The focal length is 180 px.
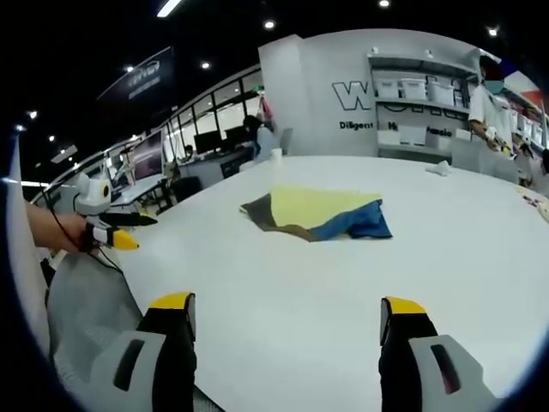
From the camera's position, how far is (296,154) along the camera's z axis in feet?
9.107

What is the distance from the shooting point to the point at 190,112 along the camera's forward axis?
4.279 meters

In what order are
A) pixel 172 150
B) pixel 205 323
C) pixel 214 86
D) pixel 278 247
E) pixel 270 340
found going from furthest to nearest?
pixel 172 150, pixel 214 86, pixel 278 247, pixel 205 323, pixel 270 340

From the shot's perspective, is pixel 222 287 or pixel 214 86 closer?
pixel 222 287

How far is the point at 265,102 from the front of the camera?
8.149 ft

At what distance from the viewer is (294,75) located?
216.9 cm

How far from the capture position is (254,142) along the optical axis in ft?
7.816

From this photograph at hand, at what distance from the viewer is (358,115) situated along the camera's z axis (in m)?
2.216

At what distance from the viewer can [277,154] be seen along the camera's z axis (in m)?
1.128

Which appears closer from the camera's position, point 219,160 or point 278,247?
point 278,247

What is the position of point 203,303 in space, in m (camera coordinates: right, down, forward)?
(-0.131, 0.143, 0.246)

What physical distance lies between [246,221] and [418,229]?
423 mm

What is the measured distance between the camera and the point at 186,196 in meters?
2.667

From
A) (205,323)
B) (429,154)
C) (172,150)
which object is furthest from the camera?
(172,150)

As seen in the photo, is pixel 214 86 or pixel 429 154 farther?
pixel 214 86

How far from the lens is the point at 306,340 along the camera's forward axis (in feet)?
0.586

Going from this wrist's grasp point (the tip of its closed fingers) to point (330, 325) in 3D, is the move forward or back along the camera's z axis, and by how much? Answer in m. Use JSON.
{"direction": "forward", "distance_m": 0.064}

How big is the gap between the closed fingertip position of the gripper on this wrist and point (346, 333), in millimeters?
119

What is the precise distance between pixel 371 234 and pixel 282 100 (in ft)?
9.180

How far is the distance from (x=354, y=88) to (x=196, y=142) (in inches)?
102.75

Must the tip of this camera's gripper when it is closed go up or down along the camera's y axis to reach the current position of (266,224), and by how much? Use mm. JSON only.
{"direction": "up", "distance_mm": 30}

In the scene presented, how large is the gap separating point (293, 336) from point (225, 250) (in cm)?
24.2

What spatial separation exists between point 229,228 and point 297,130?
254.7cm

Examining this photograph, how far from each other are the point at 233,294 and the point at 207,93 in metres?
5.168

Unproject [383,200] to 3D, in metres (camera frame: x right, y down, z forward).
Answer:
(0.281, -0.039, 0.463)

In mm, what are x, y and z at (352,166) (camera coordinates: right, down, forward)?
(329, -228, 819)

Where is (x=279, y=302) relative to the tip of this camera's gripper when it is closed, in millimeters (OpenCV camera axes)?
(-20, 71, 110)
